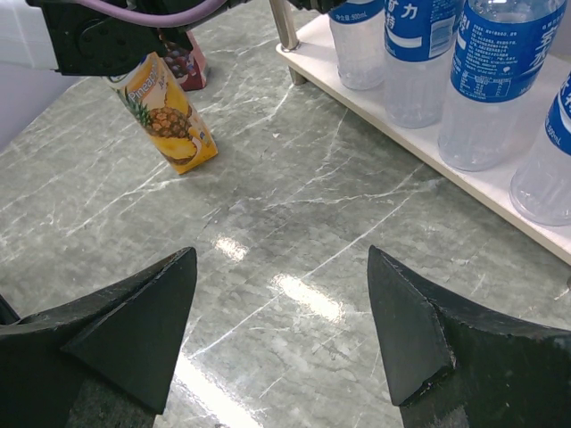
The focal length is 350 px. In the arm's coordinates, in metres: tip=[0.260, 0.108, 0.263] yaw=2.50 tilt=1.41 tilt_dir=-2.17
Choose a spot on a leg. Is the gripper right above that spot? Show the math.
Leg: pixel (290, 39)
Going straight down, the gripper lands at: (345, 351)
Error right in the image ≈ -0.042 m
Error up in the image ≈ 0.409 m
Image right, in the arm's axes = (cos(yaw), sin(yaw)) = (cos(2.50), sin(2.50)) = (-0.801, 0.598)
Image up, in the arm's axes = (-sin(yaw), cos(yaw)) = (-0.598, -0.801)
Move = error right · image right + error up · image up = -0.042 · (-0.801, 0.598) + 0.409 · (-0.598, -0.801) = (-0.211, -0.353) m
New position = tip + move = (0.260, 0.108) + (-0.211, -0.353) = (0.049, -0.245) m
Distance to move = √((-0.211)² + (-0.353)²) = 0.411 m
Lined up (within 0.02 m)? 0.411 ≥ 0.02, so no
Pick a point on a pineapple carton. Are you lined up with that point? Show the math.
Pineapple carton: pixel (149, 91)
Going straight down, the gripper lands at: (345, 351)
Error right in the image ≈ -0.195 m
Error up in the image ≈ 0.269 m
Image right, in the arm's axes = (cos(yaw), sin(yaw)) = (cos(2.50), sin(2.50)) = (-0.801, 0.598)
Image up, in the arm's axes = (-sin(yaw), cos(yaw)) = (-0.598, -0.801)
Move = error right · image right + error up · image up = -0.195 · (-0.801, 0.598) + 0.269 · (-0.598, -0.801) = (-0.005, -0.332) m
New position = tip + move = (0.260, 0.108) + (-0.005, -0.332) = (0.255, -0.224) m
Distance to move = √((-0.005)² + (-0.332)²) = 0.332 m
Lined up (within 0.02 m)? 0.332 ≥ 0.02, so no
